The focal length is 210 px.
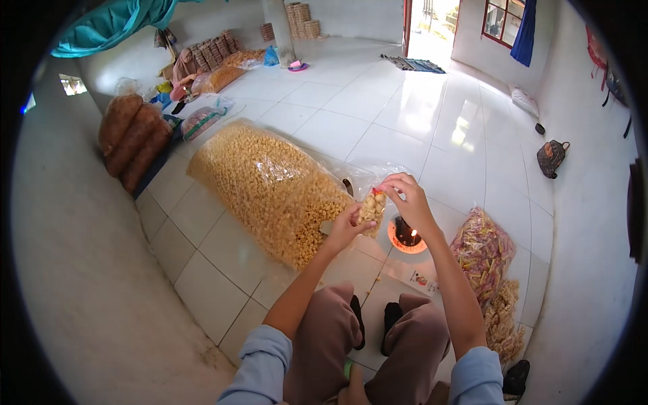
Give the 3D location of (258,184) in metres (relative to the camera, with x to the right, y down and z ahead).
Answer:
(-0.269, -0.100, 0.782)

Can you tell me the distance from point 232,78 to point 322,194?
2.145 metres

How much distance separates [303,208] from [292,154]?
228mm

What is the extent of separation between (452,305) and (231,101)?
2.076 m

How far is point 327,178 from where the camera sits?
858 millimetres

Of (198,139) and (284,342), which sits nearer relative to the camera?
(284,342)

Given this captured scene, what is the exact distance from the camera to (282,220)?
0.789m

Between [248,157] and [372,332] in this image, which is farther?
[248,157]

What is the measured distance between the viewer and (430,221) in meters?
0.312

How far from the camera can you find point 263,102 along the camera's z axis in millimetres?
1488

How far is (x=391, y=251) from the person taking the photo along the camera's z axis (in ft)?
2.621

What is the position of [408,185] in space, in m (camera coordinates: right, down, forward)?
(0.142, -0.043, 0.339)

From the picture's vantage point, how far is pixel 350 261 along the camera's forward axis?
0.779m

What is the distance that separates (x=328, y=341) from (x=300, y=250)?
0.475m

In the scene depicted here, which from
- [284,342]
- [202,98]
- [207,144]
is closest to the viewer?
[284,342]

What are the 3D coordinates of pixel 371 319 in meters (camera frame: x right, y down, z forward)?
(0.158, 0.390, 0.655)

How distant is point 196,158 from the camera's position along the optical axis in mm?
867

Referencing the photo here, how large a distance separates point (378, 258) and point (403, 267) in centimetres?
10.7

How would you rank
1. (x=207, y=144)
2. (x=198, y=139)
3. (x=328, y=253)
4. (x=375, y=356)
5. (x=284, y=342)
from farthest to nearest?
(x=198, y=139) → (x=207, y=144) → (x=375, y=356) → (x=328, y=253) → (x=284, y=342)

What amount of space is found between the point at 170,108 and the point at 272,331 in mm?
3033

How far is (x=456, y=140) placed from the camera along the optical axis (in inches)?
94.12

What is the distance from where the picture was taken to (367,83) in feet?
4.975
